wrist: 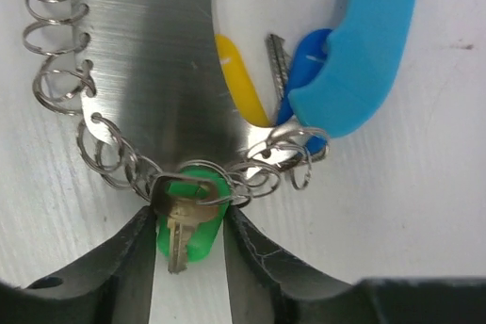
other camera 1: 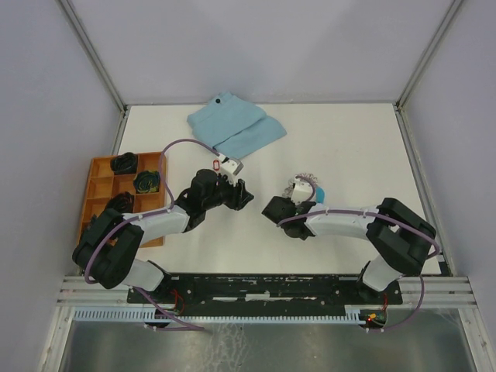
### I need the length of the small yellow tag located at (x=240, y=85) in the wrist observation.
around 1.5 inches

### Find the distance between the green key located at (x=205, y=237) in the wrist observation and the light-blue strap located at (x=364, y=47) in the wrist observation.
around 3.6 inches

